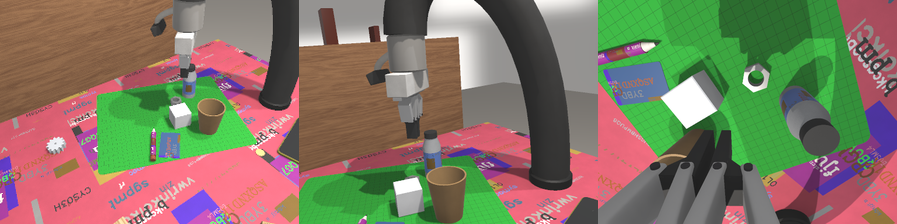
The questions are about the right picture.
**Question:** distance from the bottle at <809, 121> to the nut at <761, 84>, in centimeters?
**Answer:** ~9.4 cm.

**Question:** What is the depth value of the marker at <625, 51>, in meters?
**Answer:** ~0.215 m.

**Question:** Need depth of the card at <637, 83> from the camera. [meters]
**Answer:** ~0.244 m.

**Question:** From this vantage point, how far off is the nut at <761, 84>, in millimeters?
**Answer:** ~221 mm.

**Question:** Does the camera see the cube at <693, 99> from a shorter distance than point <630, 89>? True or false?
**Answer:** True.

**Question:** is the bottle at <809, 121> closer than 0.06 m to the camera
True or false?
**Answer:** False.

